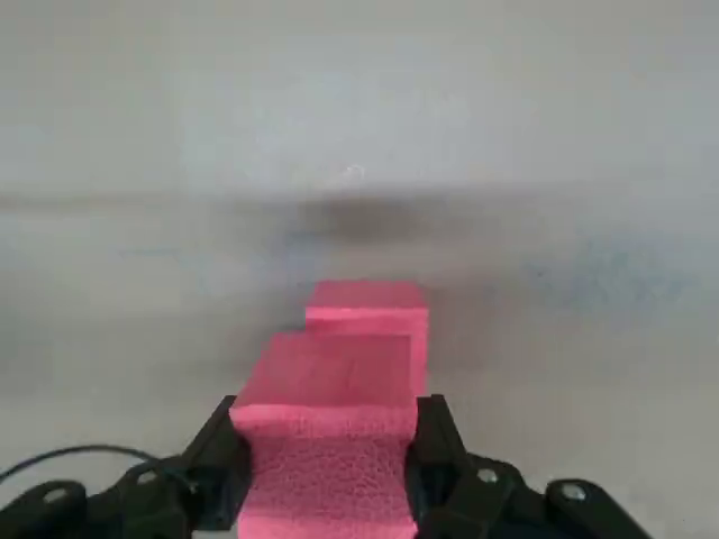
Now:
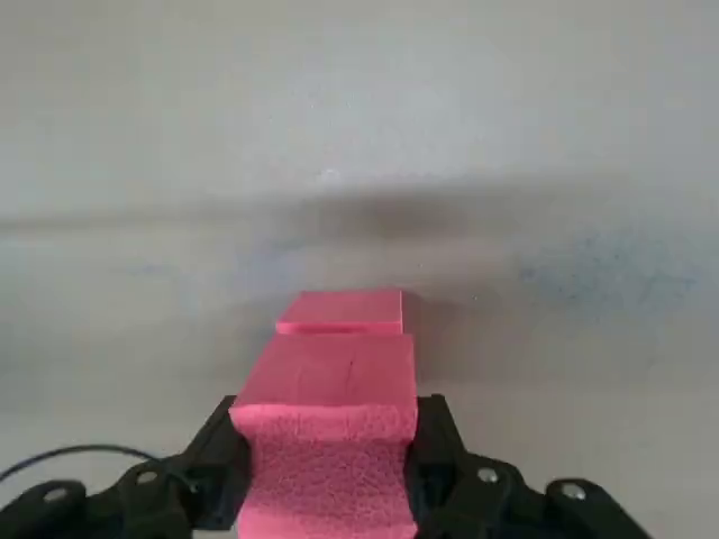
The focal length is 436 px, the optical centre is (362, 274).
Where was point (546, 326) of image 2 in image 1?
[549, 323]
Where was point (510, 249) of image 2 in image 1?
[519, 250]
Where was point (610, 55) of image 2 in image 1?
[618, 72]
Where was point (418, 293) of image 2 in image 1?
[431, 287]
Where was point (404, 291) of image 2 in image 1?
[419, 284]
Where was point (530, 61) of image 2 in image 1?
[545, 73]
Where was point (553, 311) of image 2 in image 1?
[556, 309]
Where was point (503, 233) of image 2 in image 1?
[514, 234]
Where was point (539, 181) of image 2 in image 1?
[549, 186]
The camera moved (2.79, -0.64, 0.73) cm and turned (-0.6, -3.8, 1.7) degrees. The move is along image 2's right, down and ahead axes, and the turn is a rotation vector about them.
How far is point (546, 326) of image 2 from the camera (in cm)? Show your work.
Same point in image 1: (549, 323)
Lens distortion: small
Corrected for the turn = (549, 323) rotated by (0.6, 3.8, -1.7) degrees = (585, 314)
Shift in x = 585 - 546 = 39 px
Pixels from centre = 585 - 362 = 223 px
Depth = (focal length * move right - pixels from centre * move ahead) / shift = (436 * 2.79 - 223 * 0.73) / 39 = (1216.44 - 162.79) / 39 = 1053.65 / 39 = 27.0 cm
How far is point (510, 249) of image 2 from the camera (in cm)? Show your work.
Same point in image 1: (519, 250)
Lens distortion: small
Corrected for the turn = (519, 250) rotated by (0.6, 3.8, -1.7) degrees = (552, 240)
Shift in x = 552 - 510 = 42 px
Pixels from centre = 552 - 362 = 190 px
Depth = (focal length * move right - pixels from centre * move ahead) / shift = (436 * 2.79 - 190 * 0.73) / 42 = (1216.44 - 138.7) / 42 = 1077.74 / 42 = 25.7 cm
